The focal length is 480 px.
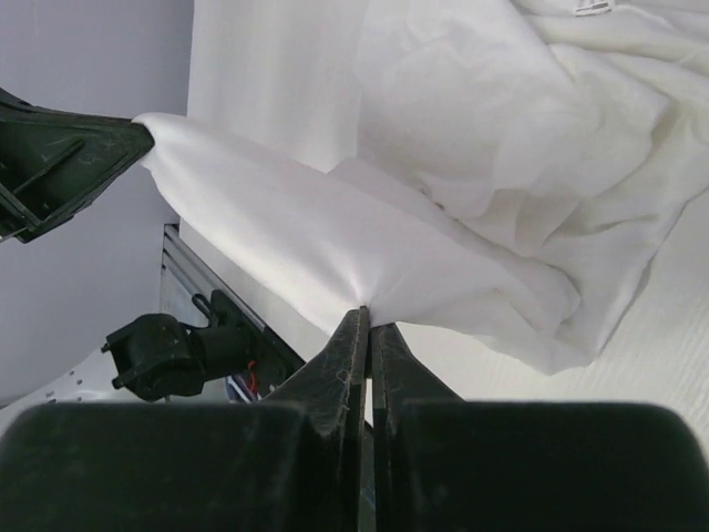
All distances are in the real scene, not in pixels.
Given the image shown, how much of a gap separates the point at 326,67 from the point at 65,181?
0.803ft

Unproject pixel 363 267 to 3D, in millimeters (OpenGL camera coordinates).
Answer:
(3, -1, -158)

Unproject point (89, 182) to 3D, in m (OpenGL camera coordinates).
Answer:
(-0.158, 0.050, -0.293)

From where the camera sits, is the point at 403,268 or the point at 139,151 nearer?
the point at 403,268

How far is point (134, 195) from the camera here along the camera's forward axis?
762 millimetres

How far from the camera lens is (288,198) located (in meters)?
0.21

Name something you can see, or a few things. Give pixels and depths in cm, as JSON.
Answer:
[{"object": "cloth", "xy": [484, 133], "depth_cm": 30.2}]

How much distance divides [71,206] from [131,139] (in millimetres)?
54

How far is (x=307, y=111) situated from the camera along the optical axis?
0.47 metres

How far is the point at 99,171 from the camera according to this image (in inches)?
11.44

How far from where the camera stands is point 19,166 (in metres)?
0.28

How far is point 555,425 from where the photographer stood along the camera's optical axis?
0.107ft

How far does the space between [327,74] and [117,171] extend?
222mm

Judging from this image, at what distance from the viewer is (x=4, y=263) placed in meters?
0.69

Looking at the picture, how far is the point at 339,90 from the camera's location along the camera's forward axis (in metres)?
0.43

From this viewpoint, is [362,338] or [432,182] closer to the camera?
[362,338]

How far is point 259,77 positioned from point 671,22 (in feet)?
1.35

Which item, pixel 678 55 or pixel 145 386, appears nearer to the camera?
pixel 678 55
